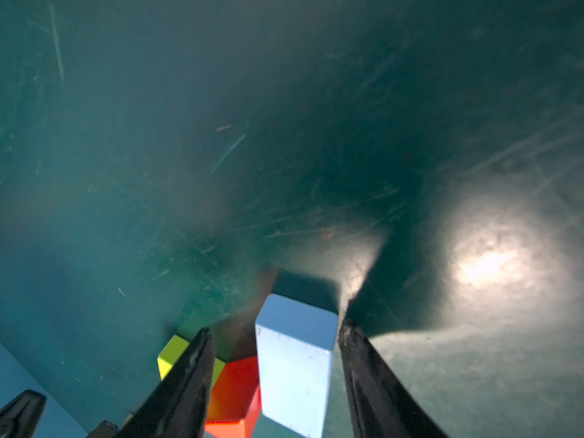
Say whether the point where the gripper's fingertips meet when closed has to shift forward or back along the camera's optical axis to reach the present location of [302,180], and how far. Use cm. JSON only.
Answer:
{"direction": "back", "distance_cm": 2.1}

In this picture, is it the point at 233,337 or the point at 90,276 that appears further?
the point at 90,276

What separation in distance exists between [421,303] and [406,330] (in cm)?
1.2

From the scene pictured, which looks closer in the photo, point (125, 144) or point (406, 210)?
point (406, 210)

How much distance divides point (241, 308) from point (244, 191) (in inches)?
2.10

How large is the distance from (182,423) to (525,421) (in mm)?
107

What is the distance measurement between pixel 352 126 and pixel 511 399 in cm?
9.4

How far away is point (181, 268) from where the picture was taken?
0.11 metres

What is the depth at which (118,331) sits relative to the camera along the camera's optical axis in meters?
0.16

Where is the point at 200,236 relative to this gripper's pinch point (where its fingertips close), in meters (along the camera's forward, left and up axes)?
(0.002, 0.034, 0.042)

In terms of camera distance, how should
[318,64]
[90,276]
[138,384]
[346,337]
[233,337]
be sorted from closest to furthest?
[318,64]
[346,337]
[233,337]
[90,276]
[138,384]

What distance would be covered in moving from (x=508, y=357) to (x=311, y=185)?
7.4 centimetres

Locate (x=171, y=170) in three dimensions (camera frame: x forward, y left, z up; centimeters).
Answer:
(8.8, 4.6, 1.7)

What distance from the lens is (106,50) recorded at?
0.247ft

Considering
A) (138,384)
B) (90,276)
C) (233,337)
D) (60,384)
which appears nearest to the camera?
(233,337)

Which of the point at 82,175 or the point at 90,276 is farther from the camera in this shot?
the point at 90,276

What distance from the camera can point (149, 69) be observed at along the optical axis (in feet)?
0.24

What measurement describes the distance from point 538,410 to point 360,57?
0.11 meters

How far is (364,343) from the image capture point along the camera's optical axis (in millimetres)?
83

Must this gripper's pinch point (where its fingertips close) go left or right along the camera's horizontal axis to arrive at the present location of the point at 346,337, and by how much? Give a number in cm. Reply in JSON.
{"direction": "right", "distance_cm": 2.2}

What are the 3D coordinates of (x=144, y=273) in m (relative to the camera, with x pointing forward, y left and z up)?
(0.122, 0.077, -0.027)

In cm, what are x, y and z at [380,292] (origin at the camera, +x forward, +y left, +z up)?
(8.3, -2.8, -2.2)

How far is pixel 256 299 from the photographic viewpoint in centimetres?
10.3

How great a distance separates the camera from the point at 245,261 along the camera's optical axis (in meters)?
0.10

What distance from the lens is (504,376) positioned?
82 millimetres

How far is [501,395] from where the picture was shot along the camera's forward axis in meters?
0.09

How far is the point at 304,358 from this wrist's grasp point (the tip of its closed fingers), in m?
0.02
